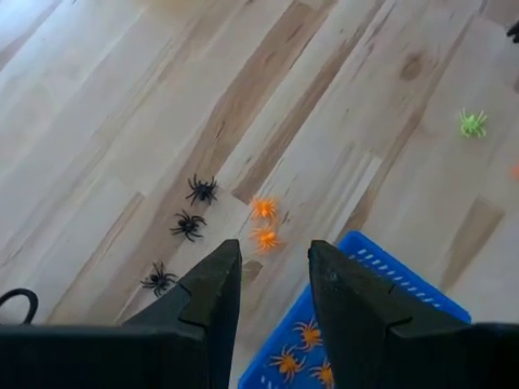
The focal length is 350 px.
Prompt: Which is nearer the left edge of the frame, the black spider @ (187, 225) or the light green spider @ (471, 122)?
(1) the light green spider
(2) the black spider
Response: 2

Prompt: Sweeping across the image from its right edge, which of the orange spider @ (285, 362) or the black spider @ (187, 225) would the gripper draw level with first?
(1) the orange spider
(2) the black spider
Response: 1

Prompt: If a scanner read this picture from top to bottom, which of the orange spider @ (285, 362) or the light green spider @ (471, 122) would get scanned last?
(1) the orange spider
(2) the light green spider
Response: 1

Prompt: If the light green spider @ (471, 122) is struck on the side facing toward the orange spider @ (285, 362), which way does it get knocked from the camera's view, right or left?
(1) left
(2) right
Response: 2

